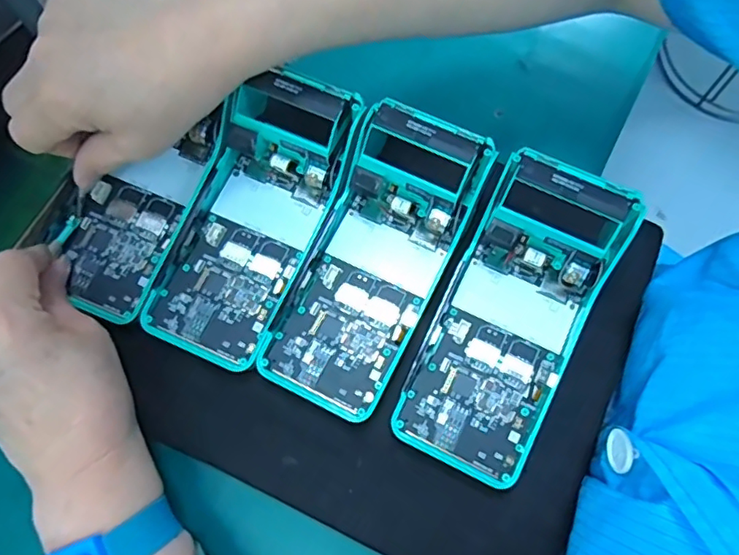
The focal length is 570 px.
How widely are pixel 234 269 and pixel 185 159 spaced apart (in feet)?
0.27

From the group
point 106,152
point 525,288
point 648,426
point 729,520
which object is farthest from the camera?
point 525,288

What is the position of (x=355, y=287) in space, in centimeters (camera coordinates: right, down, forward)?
(-0.9, 0.6, 33.9)

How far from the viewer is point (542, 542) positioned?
0.30 meters

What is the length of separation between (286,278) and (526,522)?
7.50 inches

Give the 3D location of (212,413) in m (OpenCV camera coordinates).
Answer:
(-0.090, 0.078, 0.324)

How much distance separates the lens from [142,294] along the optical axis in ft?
1.11

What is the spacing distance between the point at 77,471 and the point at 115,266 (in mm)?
128

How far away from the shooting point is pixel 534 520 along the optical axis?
0.30 m

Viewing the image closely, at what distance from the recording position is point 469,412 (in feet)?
1.03

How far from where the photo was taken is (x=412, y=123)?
1.027 ft

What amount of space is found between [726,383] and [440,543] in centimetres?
16.2

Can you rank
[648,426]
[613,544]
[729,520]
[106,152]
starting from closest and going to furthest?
[729,520] → [613,544] → [648,426] → [106,152]

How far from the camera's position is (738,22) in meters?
0.24

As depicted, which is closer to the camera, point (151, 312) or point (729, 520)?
point (729, 520)

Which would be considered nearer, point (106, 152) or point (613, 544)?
point (613, 544)

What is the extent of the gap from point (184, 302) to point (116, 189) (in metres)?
0.09

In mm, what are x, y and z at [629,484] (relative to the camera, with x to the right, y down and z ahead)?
(116, 92, 253)

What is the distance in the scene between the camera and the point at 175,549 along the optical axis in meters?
0.27

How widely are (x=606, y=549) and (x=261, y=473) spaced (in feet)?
0.59

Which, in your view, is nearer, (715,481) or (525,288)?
(715,481)

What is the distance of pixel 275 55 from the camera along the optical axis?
288mm

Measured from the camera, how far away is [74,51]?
0.881 ft
